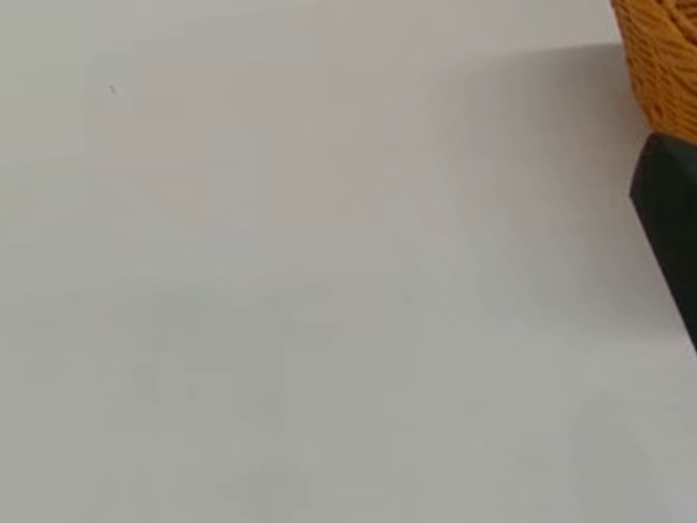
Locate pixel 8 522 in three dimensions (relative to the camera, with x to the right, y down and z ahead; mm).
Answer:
(-111, 85, 319)

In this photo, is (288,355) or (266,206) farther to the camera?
(266,206)

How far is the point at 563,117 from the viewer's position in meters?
0.487

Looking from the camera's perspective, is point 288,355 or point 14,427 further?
point 288,355

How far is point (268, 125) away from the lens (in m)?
0.486

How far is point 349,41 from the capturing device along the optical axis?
543mm

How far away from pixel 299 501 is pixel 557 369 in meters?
0.107

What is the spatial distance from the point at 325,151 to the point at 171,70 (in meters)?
0.111

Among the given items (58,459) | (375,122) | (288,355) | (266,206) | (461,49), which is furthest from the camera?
(461,49)

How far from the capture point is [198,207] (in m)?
0.438

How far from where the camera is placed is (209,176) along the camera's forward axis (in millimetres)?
456

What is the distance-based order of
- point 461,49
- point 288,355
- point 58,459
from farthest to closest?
point 461,49, point 288,355, point 58,459

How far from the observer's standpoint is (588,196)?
1.462ft

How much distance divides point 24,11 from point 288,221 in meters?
0.257

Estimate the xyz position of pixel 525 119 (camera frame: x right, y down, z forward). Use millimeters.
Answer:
(81, -68, 488)

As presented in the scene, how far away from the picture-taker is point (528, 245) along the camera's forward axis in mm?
422

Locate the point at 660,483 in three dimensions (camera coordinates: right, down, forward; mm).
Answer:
(96, 69, 338)

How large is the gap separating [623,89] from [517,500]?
248 millimetres

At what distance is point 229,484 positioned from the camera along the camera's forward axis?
1.091ft

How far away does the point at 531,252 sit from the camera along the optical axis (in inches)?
16.47

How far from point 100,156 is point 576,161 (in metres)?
0.218

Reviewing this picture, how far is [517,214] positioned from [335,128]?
9.9 cm
